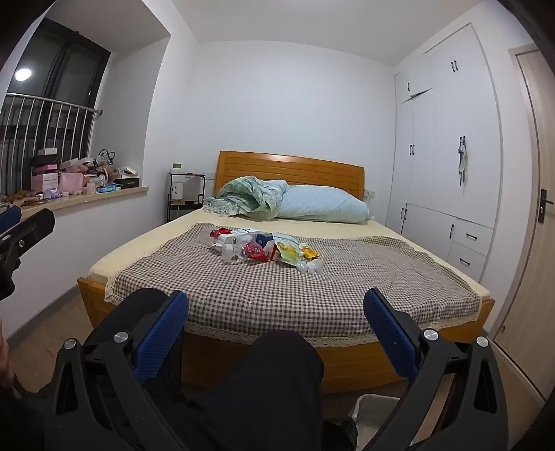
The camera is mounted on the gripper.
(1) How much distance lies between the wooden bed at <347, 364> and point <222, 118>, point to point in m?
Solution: They're about 2.58 m apart.
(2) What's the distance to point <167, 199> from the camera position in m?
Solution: Maybe 2.20 m.
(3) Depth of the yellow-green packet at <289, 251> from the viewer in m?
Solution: The camera is 0.80 m from the yellow-green packet at <289, 251>.
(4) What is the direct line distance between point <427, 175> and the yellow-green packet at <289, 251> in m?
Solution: 1.83 m
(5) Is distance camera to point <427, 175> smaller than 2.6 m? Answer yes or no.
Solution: Yes.
